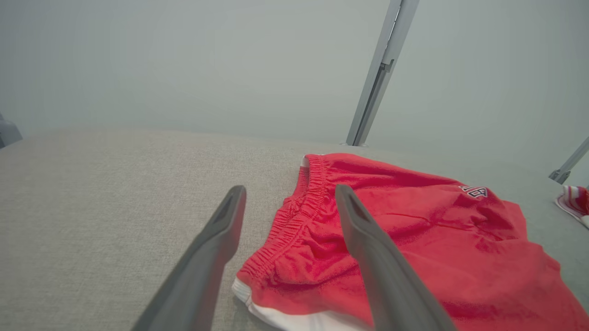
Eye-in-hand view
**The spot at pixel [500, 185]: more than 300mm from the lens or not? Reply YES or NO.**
YES

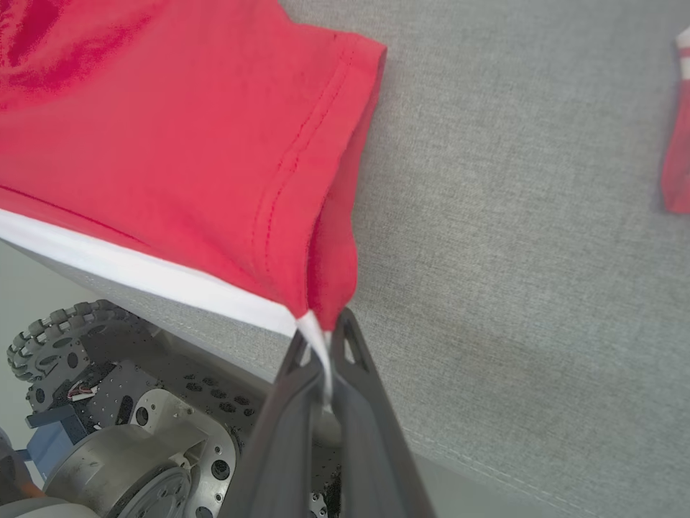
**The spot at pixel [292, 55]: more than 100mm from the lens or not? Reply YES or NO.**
YES

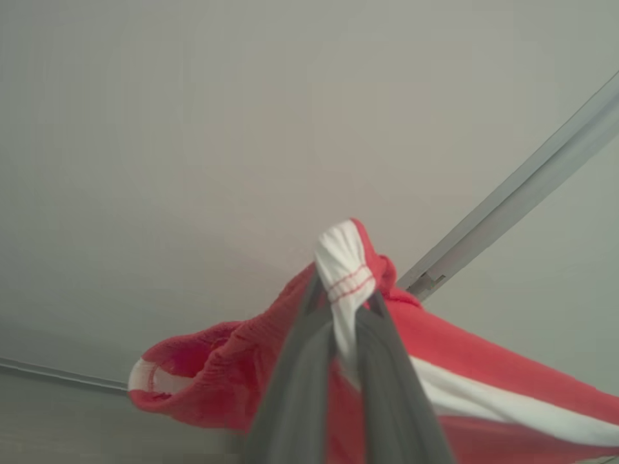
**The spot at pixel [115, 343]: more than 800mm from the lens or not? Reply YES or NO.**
NO

